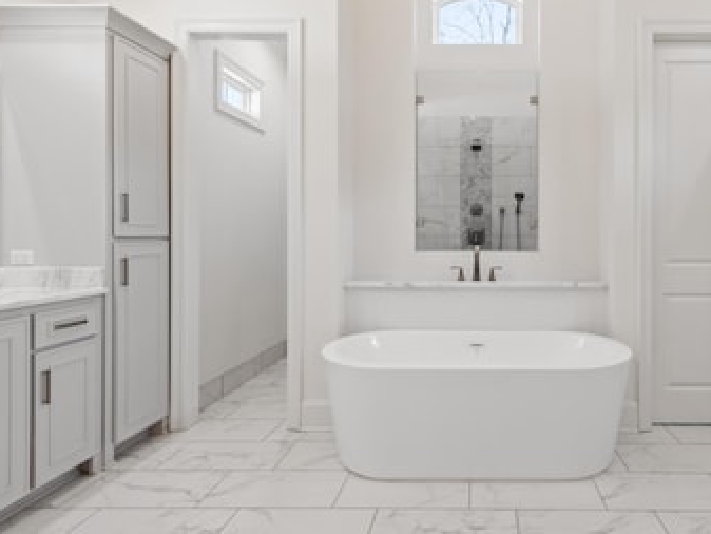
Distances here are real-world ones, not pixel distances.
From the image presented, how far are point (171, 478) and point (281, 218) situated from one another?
2925 mm

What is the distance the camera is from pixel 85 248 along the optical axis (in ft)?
10.5

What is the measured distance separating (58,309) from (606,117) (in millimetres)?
2983

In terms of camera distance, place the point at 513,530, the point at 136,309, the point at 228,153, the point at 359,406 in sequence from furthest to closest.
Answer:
the point at 228,153, the point at 136,309, the point at 359,406, the point at 513,530

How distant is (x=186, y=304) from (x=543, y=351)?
6.84ft

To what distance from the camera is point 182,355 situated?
377 cm

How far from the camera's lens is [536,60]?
12.0 feet

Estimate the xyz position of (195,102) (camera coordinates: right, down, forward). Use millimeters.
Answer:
(-905, -984, 3704)

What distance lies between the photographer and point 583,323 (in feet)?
11.1

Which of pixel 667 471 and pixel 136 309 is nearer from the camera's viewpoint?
pixel 667 471

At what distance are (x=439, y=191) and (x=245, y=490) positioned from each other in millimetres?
2053

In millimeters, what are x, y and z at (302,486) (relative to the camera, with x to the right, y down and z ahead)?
(-205, 978, 2862)

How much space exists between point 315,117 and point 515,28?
4.78 ft

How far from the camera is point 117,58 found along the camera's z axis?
3.18 meters

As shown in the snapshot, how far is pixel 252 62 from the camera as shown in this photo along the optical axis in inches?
189

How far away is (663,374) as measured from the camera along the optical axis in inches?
130

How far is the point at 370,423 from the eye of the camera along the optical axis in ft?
9.34

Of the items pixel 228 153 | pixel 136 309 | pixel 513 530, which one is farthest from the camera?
pixel 228 153

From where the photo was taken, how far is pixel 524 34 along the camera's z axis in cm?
367

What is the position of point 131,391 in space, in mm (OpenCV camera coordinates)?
(-1100, 623, 3416)

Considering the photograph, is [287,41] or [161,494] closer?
[161,494]

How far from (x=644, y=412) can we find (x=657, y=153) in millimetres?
1516
